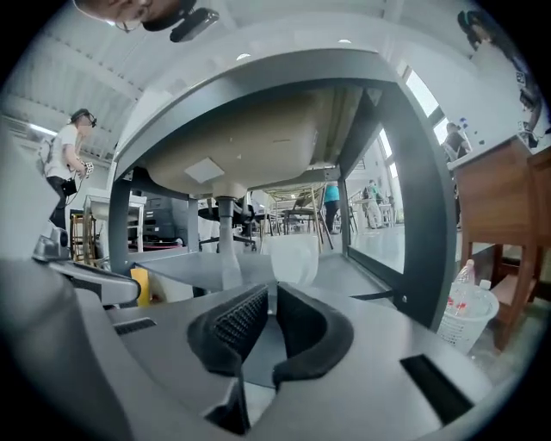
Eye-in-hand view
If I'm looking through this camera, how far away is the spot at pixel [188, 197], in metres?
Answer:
Approx. 0.539 m.
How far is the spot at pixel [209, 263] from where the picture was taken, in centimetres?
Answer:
Approx. 36.7 cm.
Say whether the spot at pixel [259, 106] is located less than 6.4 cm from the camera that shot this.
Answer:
No.
